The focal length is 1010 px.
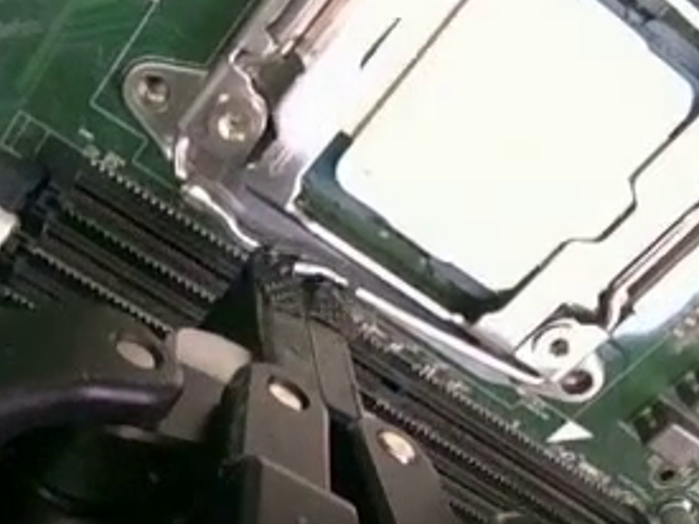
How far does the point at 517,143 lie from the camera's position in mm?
161

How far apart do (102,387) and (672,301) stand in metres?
0.118

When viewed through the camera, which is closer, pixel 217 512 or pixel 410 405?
pixel 217 512

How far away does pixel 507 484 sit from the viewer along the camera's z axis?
0.663 feet

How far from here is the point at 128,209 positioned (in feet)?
0.539

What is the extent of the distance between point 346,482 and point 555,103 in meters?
0.070

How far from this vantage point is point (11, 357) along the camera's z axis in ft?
0.312

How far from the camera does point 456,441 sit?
0.196 metres

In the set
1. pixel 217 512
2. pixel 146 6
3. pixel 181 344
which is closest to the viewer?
pixel 217 512

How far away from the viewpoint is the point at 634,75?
0.158 metres

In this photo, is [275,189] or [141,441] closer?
[141,441]

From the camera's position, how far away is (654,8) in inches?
6.19

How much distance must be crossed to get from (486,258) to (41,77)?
7.7cm

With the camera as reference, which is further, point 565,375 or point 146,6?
point 565,375

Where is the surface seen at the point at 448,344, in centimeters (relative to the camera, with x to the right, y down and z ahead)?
(1.7, 1.5, 18.3)

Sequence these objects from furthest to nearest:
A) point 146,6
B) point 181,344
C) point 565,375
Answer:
1. point 565,375
2. point 146,6
3. point 181,344

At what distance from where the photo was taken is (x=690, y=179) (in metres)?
0.168

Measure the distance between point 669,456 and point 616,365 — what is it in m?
0.021

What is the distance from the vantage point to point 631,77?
6.21 inches

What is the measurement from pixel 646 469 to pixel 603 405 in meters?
0.020

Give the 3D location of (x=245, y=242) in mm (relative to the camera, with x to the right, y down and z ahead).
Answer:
(-18, -3, 171)

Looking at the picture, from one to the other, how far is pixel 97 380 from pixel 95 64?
0.239ft

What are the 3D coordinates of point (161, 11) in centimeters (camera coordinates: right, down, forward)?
(-2.9, -3.7, 15.4)
